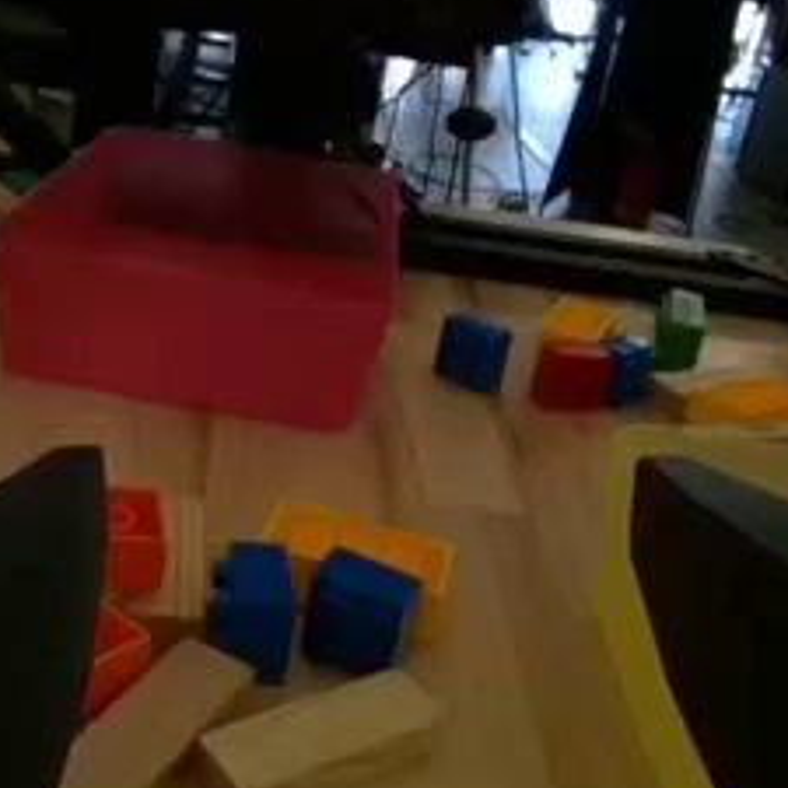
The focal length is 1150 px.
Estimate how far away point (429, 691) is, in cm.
34.0
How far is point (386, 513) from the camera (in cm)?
46.4
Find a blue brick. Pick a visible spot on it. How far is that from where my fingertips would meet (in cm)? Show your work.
Where the fingertips would meet: at (386, 495), depth ≈ 10.9 cm
Blue brick: at (369, 593), depth ≈ 35.4 cm
Forward = object depth - fingertip depth = 35.4 - 10.9 = 24.5 cm
Right of the fingertips ≈ 1.8 cm
Down from the fingertips ≈ 7.2 cm
Straight-line distance = sqrt(forward^2 + right^2 + down^2) = sqrt(24.5^2 + 1.8^2 + 7.2^2) = 25.6 cm
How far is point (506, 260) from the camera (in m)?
0.78
